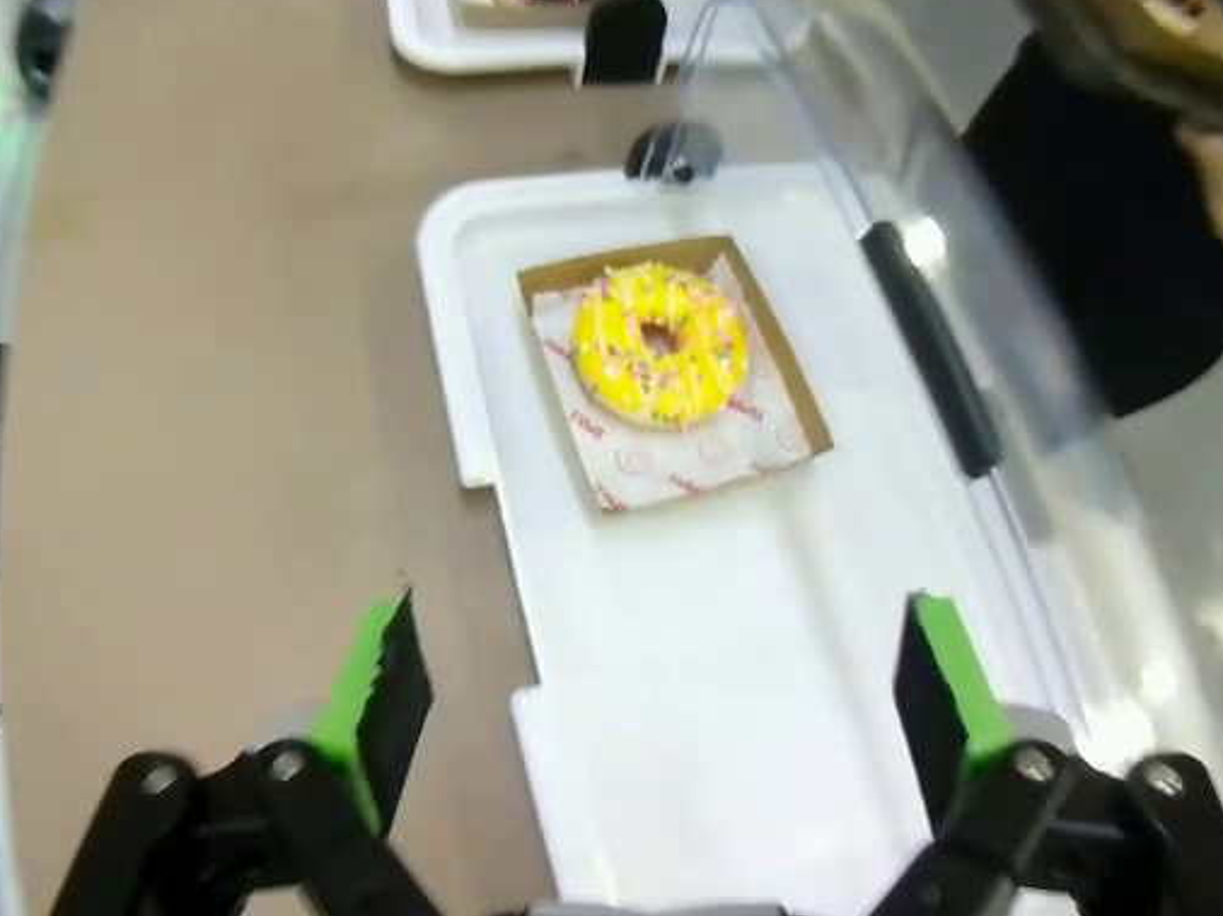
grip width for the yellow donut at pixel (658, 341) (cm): 9
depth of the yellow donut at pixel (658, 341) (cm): 47
